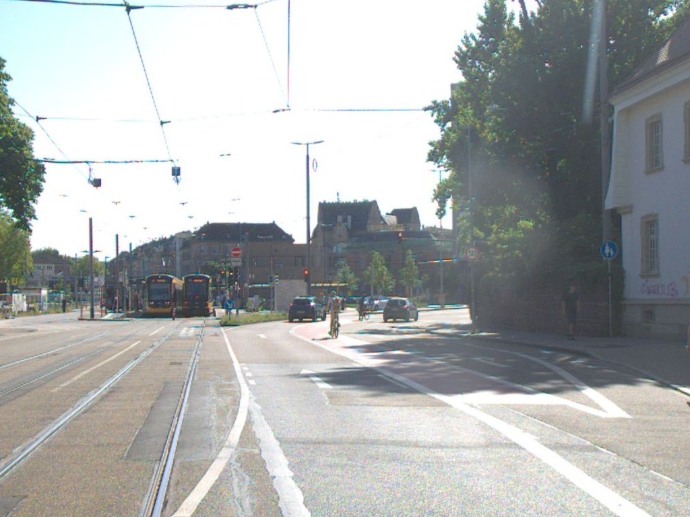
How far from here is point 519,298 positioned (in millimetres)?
48426

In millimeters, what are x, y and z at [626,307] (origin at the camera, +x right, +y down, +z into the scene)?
(9803, 1664, 38208)

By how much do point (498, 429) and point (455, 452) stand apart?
1.93m

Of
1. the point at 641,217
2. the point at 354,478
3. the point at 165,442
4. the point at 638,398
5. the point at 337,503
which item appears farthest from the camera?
the point at 641,217

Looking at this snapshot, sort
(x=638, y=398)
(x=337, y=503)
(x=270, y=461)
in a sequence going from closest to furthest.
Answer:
(x=337, y=503), (x=270, y=461), (x=638, y=398)

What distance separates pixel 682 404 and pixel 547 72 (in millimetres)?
35586

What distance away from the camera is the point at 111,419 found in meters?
13.7

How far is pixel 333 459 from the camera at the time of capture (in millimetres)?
10304

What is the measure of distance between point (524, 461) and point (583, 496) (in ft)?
5.87

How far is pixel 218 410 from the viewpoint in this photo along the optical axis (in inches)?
572

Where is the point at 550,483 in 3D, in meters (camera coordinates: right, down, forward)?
(1.78, 1.85, 9.39)

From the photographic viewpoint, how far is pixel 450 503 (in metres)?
8.26

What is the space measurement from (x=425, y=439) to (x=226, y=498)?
13.7 feet

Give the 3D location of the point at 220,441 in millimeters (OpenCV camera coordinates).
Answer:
(-1325, 1849, 11434)

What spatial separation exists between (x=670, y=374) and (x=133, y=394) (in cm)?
1082

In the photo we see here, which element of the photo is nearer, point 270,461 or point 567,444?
point 270,461

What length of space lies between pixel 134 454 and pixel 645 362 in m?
16.7

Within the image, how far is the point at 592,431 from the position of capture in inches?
514

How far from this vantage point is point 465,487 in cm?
901

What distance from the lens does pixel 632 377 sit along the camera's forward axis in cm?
2160

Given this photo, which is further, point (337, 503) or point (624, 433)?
point (624, 433)

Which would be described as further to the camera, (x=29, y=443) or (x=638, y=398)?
(x=638, y=398)

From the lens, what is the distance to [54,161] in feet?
127
